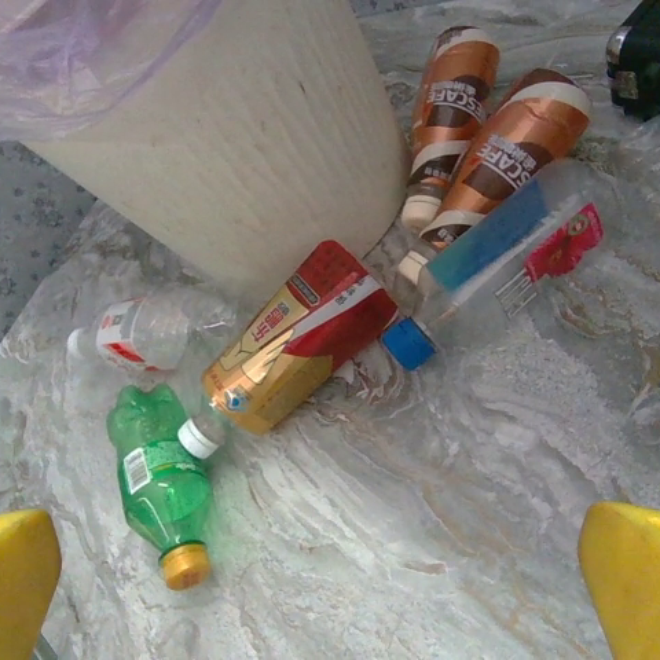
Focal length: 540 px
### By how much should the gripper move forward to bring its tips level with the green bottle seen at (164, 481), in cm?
Roughly 22.0 cm.

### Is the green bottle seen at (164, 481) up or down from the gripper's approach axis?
Go down.

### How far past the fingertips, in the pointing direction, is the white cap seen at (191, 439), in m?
It's 0.247 m.

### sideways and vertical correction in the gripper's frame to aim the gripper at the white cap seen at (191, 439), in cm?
You'd move 8.8 cm left and 16.4 cm down.

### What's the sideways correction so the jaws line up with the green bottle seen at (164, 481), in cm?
About 10.3 cm left.

